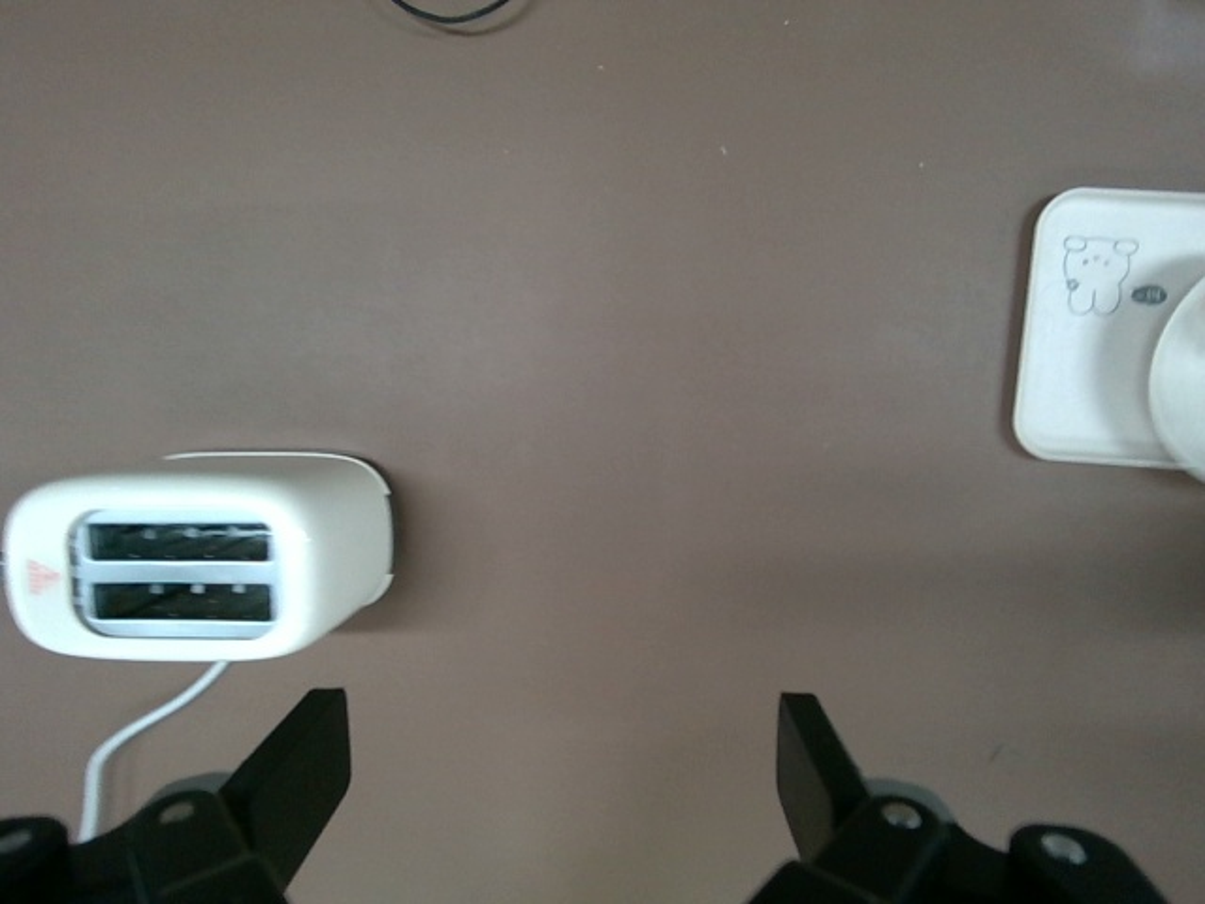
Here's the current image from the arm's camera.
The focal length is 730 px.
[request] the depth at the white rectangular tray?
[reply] I'd say 59.7 centimetres.
